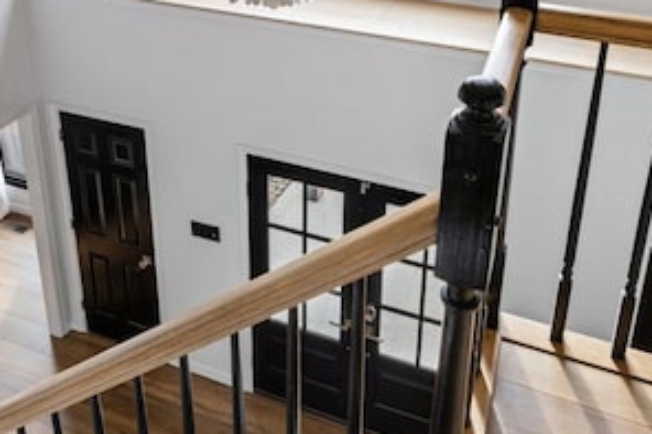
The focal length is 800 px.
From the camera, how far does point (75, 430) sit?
544 centimetres

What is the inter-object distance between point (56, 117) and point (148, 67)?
1.00 meters

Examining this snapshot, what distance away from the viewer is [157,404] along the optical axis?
18.5 ft

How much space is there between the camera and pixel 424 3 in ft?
15.2

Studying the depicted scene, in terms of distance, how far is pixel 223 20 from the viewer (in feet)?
14.7

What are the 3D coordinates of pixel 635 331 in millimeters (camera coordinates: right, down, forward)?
(1624, 589, 4249)

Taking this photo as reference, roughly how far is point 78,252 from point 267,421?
1881 millimetres

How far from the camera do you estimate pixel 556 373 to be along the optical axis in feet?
6.44

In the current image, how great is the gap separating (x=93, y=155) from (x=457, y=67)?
2728 mm

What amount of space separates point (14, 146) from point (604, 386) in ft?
23.3

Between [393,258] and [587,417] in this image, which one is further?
[587,417]

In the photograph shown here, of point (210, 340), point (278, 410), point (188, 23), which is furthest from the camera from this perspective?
point (278, 410)

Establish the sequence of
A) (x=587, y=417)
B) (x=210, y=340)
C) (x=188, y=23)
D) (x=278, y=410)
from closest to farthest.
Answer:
(x=210, y=340)
(x=587, y=417)
(x=188, y=23)
(x=278, y=410)

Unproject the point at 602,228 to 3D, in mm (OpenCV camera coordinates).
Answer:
(1397, 49, 4033)

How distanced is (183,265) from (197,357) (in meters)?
0.71

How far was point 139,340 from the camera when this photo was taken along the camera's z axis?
136cm

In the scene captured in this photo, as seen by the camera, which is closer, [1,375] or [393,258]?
[393,258]

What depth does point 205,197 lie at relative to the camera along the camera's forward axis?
5171 mm

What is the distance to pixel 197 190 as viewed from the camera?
17.0 ft

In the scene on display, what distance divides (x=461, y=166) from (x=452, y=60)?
10.4 feet

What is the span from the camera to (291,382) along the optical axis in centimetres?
132

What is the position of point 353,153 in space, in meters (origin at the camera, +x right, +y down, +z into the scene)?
(0.16, -0.37, 4.51)
